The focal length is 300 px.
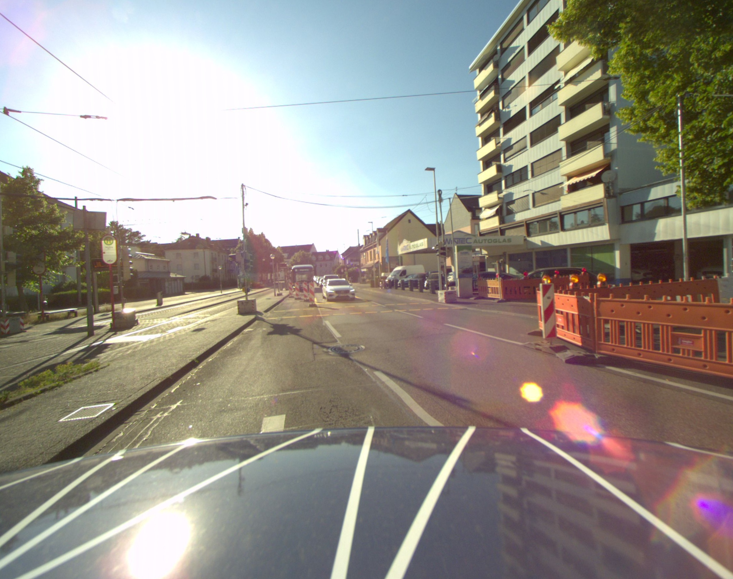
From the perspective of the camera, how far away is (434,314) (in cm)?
1224

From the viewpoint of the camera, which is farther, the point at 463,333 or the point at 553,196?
the point at 553,196

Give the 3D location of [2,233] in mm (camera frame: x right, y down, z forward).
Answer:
(-16567, -2552, 13769)

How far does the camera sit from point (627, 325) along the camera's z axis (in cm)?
443

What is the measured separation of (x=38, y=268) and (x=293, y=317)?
13.0 m

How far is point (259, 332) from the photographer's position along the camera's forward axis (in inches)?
380

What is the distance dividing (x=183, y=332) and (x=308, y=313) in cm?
497

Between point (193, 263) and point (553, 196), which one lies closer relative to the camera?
point (553, 196)

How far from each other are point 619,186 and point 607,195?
31.0 inches

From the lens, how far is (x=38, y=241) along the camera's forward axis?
14890mm

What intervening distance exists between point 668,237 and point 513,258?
13.0 meters

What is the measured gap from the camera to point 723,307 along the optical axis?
842 centimetres

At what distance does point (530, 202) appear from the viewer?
25956mm

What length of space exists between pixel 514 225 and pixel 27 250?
3250cm

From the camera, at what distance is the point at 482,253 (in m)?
33.0

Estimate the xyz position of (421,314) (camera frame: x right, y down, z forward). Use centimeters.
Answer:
(229, 103, 1243)

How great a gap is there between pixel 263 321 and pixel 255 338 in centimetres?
341

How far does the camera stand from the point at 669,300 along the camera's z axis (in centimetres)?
712

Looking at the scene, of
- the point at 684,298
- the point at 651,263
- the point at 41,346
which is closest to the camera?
the point at 684,298

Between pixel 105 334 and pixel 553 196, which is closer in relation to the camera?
pixel 105 334

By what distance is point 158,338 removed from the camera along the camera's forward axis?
10199mm

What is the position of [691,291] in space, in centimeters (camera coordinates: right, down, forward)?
(782, 4, 701)

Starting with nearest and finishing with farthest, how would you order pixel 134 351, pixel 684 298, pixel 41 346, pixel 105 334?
pixel 684 298 → pixel 134 351 → pixel 41 346 → pixel 105 334
